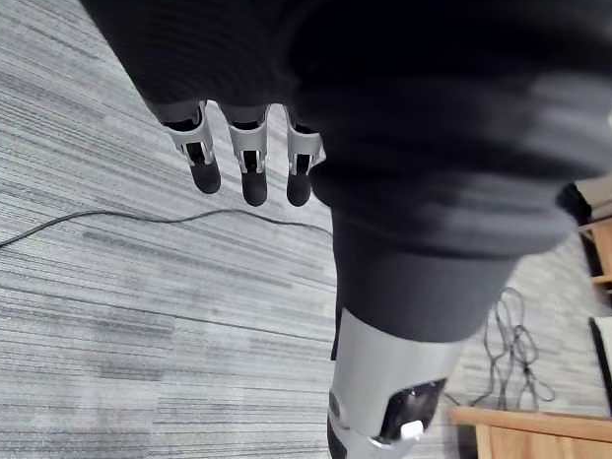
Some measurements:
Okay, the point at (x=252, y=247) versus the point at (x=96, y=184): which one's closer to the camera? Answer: point at (x=96, y=184)
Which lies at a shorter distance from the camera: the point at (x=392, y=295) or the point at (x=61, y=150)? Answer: point at (x=392, y=295)
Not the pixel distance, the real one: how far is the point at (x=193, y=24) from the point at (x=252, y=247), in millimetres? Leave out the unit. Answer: 633
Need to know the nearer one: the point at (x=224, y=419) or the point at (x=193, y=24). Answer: point at (x=193, y=24)
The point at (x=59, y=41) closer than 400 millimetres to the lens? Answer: No.
